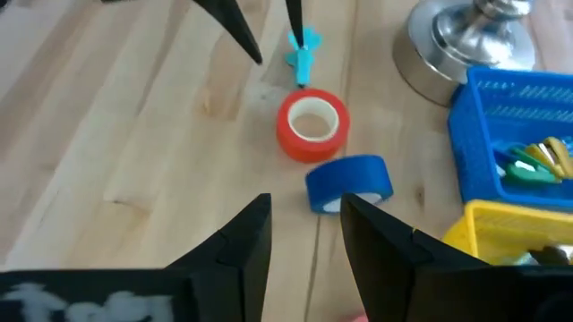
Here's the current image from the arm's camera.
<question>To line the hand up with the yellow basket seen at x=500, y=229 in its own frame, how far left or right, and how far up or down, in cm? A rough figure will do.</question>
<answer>right by 15cm, down by 7cm</answer>
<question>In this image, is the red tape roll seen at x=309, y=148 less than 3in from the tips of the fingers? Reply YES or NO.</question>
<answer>NO</answer>
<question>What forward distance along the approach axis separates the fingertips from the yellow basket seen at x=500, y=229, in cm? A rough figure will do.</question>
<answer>9cm</answer>
